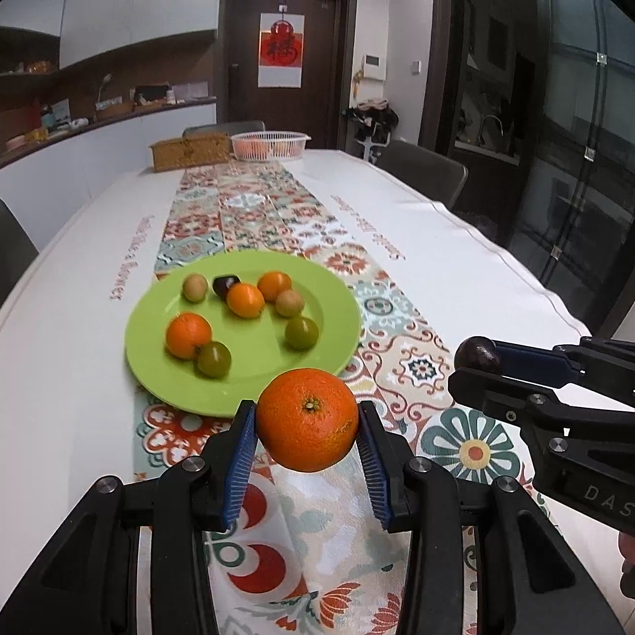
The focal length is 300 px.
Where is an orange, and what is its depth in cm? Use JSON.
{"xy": [308, 411], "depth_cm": 10.3}
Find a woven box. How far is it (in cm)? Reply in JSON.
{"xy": [205, 148], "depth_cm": 77.6}
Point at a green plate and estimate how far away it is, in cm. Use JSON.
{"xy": [256, 345], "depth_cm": 26.1}
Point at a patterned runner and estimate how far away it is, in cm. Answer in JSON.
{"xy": [305, 560], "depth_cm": 14.1}
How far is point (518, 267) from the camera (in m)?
0.420
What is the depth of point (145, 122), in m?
1.276
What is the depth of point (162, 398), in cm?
19.5
